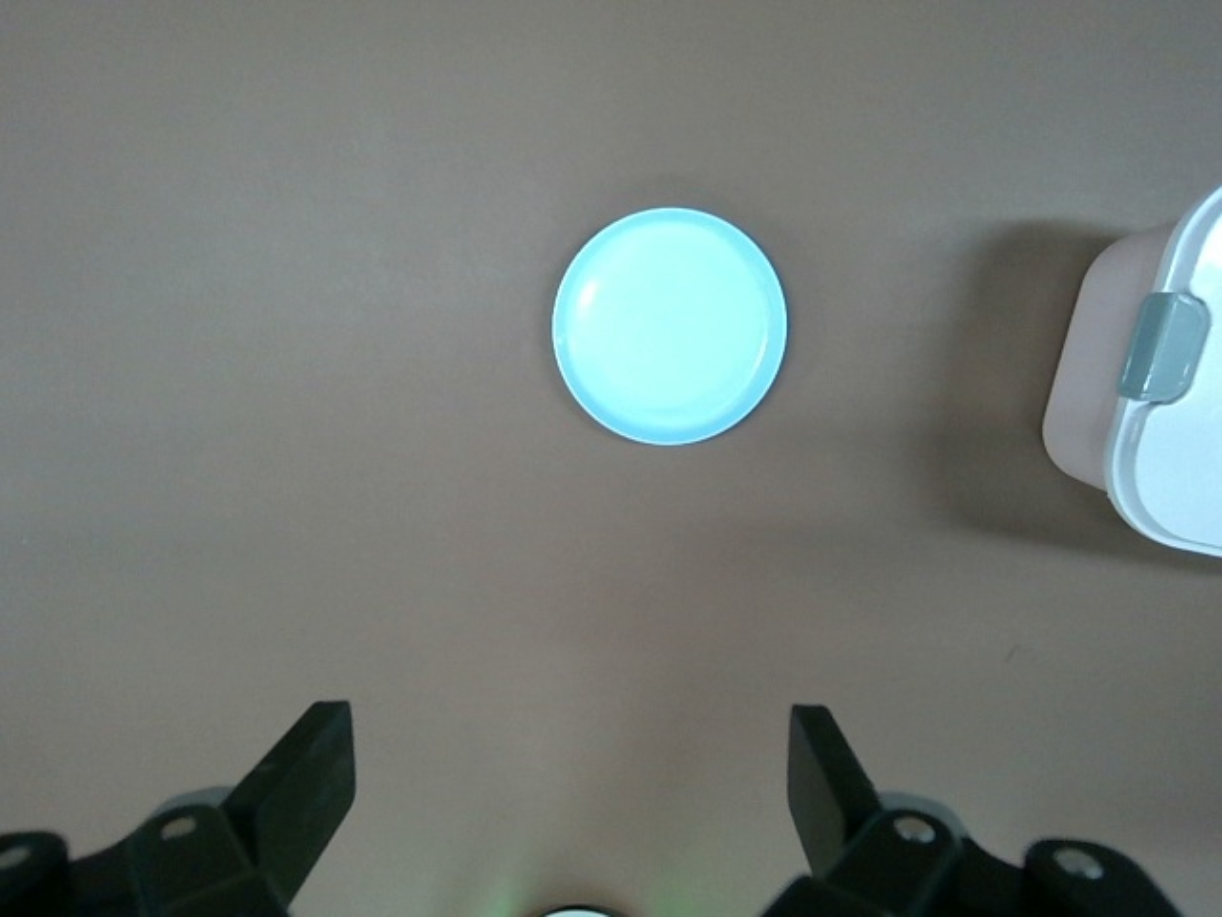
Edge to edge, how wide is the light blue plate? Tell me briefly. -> About 18.4 cm across.
